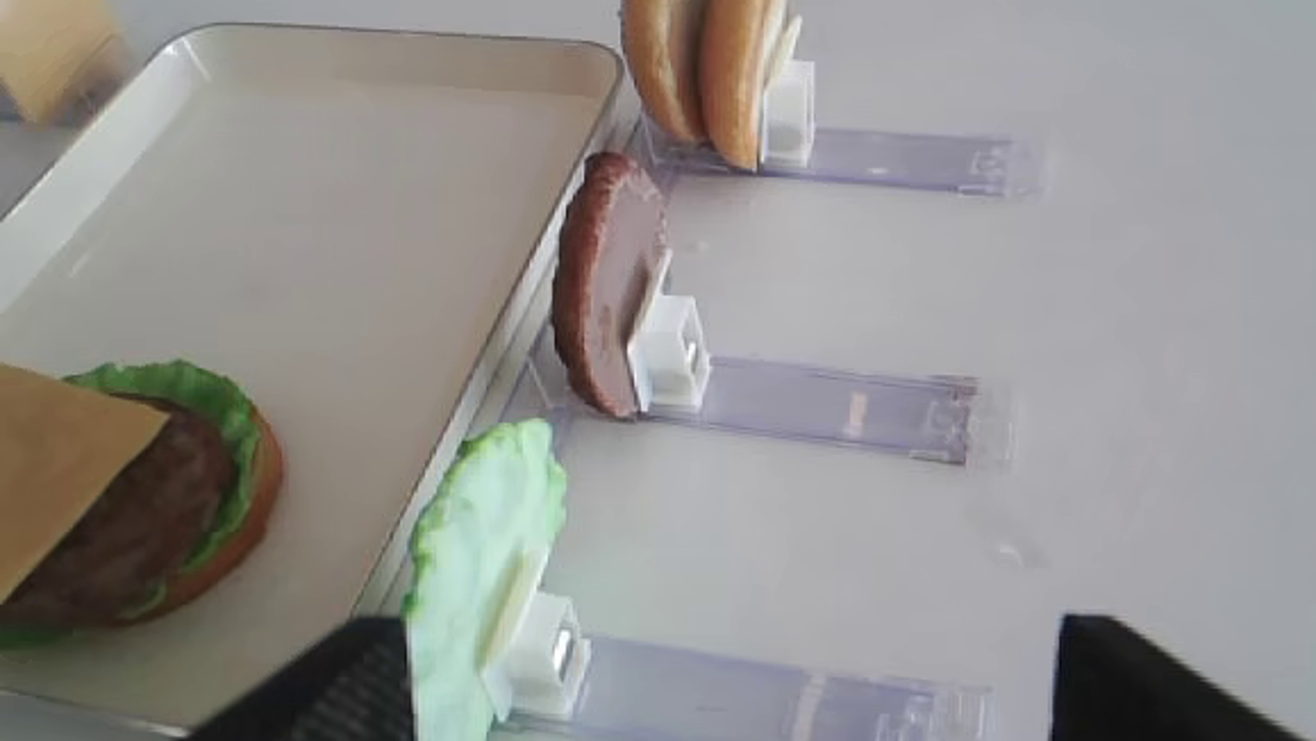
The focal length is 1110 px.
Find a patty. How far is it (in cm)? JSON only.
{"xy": [153, 512], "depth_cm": 36.1}
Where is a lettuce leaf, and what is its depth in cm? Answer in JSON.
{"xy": [496, 508], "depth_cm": 30.2}
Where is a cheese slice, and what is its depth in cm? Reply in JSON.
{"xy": [69, 439], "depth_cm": 37.3}
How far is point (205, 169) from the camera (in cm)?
54.4
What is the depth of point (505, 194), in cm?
51.4
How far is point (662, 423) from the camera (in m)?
0.421
